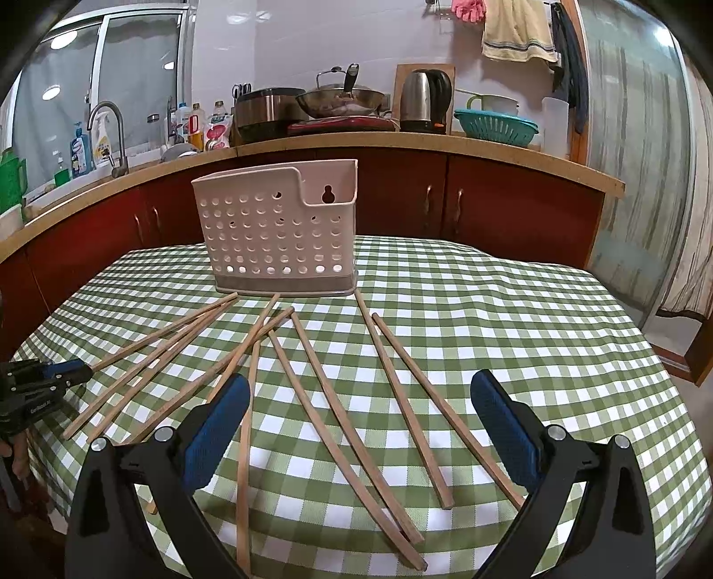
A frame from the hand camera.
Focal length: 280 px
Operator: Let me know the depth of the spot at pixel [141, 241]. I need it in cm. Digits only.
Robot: 59.2
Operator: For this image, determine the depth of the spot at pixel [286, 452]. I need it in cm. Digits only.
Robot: 15.5
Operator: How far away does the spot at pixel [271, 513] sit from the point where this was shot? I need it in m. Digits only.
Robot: 0.118
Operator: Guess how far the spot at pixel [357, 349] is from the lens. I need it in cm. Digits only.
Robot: 24.1
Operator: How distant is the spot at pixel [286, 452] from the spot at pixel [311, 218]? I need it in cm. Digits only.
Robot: 21.1
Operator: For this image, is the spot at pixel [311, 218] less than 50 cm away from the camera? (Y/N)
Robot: Y
